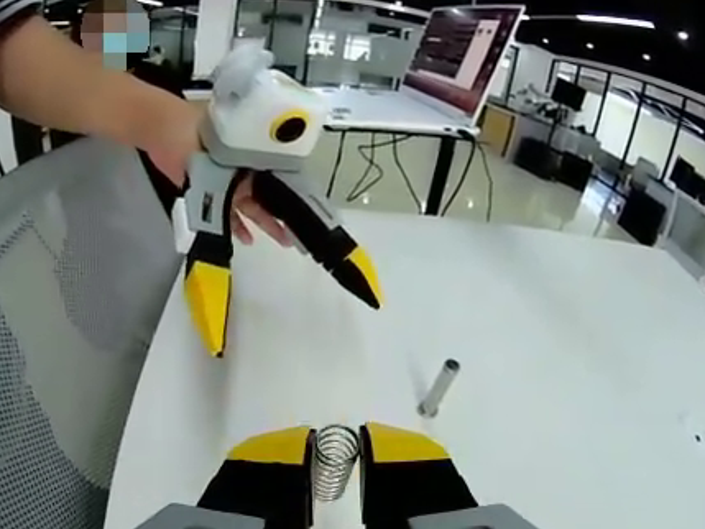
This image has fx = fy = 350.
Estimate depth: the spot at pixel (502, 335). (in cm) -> around 34.2cm
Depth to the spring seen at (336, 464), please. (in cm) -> around 11.3cm
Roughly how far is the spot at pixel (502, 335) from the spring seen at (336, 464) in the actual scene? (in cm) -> around 28.3cm
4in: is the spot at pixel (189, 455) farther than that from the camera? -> yes
